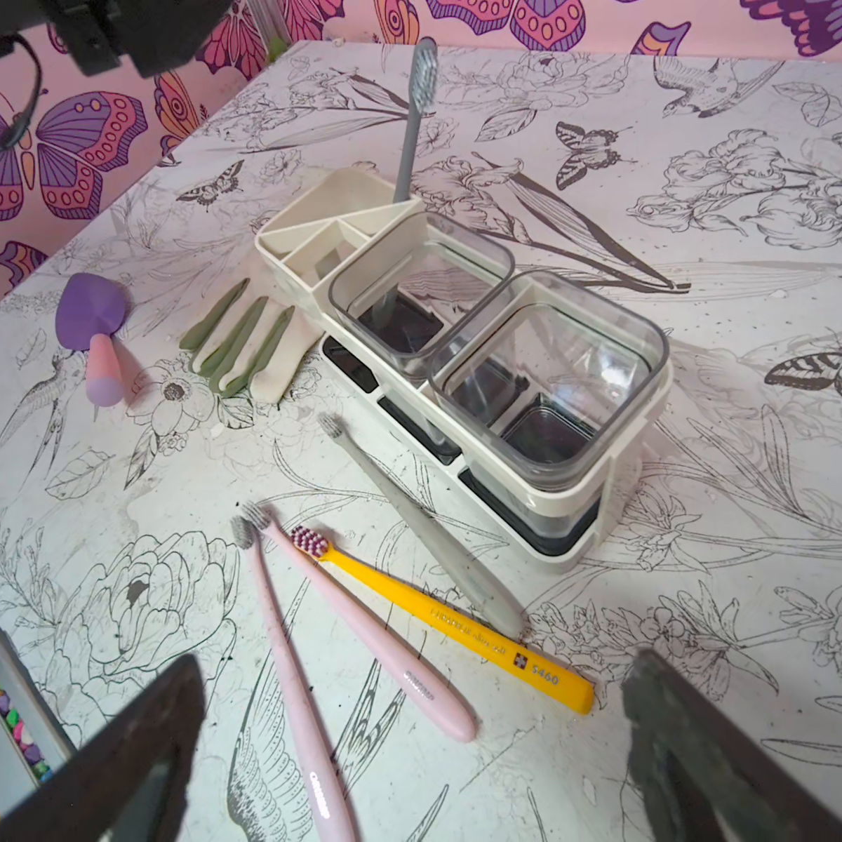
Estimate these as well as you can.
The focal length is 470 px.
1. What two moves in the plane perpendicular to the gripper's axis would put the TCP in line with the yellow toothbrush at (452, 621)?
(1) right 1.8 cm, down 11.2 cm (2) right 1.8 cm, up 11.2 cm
1
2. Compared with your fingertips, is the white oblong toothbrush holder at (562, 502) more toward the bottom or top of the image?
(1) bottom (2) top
2
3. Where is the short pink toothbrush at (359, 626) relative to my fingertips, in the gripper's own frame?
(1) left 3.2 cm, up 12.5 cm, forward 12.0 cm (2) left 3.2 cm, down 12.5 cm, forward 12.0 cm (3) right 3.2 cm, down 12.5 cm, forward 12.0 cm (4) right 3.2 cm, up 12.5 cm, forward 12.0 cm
2
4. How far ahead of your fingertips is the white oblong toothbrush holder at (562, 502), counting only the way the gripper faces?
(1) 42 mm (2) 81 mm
2
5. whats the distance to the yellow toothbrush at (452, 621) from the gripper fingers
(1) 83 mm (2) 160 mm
2
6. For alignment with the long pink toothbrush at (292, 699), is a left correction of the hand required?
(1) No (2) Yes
2
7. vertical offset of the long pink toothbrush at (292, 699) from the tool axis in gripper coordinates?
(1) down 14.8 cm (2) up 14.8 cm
1
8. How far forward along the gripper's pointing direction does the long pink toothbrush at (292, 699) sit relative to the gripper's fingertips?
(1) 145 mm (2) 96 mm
2
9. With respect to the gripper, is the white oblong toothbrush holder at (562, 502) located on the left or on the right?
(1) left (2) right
2
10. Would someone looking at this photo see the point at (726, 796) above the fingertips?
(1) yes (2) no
2
